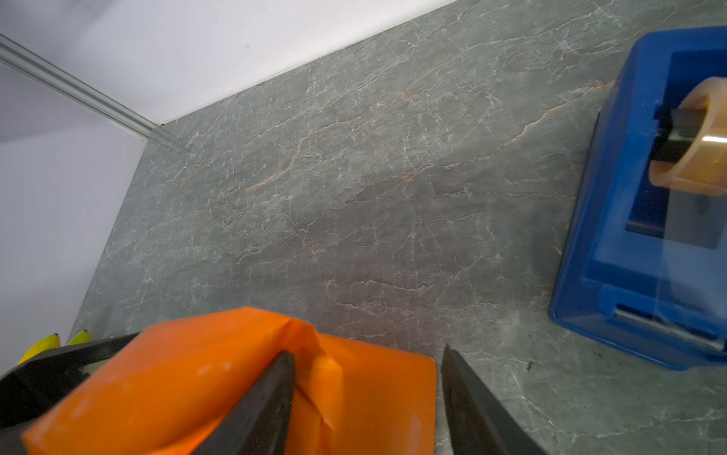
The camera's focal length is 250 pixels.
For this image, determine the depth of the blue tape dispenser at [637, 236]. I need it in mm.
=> 122 millimetres.
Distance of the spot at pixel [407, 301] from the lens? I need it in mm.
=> 213 millimetres.
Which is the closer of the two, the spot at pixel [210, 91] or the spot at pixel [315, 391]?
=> The spot at pixel [315, 391].
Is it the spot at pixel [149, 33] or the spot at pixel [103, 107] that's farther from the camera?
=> The spot at pixel [103, 107].
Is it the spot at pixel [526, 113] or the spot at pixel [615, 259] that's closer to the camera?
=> The spot at pixel [615, 259].
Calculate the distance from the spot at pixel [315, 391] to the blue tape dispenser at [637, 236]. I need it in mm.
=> 159 millimetres.
